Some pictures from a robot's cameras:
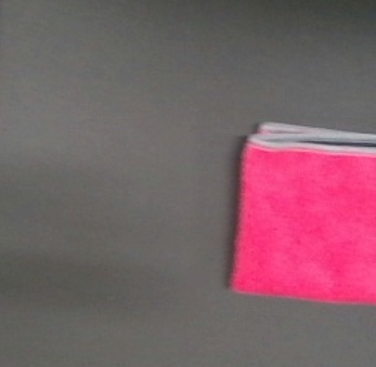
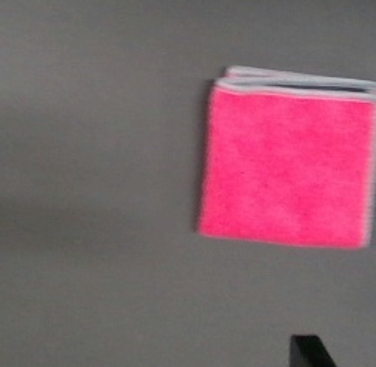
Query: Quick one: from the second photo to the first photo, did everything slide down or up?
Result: Down.
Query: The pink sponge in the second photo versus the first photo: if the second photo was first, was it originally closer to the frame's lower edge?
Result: No.
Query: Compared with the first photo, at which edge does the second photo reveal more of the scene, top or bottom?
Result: Bottom.
